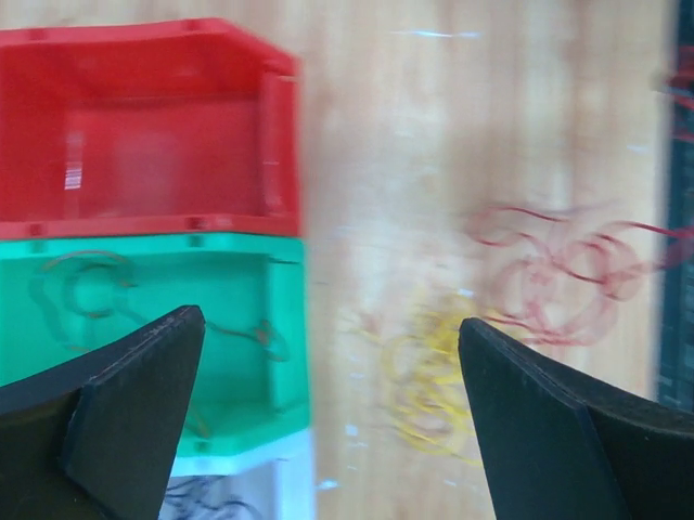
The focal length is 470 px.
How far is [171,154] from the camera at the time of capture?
0.331m

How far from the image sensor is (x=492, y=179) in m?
0.341

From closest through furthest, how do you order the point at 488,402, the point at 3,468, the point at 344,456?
1. the point at 3,468
2. the point at 488,402
3. the point at 344,456

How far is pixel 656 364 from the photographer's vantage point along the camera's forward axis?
0.341m

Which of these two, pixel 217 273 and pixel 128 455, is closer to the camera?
pixel 128 455

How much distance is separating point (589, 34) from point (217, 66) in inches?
10.61

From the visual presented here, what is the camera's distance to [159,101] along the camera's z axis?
1.090ft

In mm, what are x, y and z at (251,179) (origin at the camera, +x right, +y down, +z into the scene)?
(-69, -57, 332)

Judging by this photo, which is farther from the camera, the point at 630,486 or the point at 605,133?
the point at 605,133

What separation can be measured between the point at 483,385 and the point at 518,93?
0.283 m

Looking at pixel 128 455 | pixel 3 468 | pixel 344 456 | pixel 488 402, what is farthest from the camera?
pixel 344 456

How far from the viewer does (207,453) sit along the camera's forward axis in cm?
24.7

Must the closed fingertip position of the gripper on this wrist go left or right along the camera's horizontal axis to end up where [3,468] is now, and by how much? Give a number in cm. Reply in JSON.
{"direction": "left", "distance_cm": 4.0}

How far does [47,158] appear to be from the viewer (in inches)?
11.89

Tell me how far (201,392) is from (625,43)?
39.8 centimetres

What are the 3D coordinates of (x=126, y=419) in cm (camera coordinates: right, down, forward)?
(-4.6, 3.3, 9.5)

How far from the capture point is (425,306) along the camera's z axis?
0.335m

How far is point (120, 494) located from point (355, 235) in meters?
0.255

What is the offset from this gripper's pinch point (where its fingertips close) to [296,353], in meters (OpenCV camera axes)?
(-0.026, 0.039, 0.143)

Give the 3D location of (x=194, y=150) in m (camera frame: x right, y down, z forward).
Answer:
(-0.109, -0.079, 0.332)

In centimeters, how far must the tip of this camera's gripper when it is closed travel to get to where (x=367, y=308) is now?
18.6

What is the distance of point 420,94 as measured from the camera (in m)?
0.342

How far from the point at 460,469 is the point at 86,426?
0.305m

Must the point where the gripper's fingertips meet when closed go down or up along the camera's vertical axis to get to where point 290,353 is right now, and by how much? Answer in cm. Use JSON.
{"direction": "down", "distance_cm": 3.8}

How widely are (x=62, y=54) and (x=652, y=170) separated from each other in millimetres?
402

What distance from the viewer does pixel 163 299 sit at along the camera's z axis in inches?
12.84

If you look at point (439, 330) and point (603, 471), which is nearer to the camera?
point (603, 471)
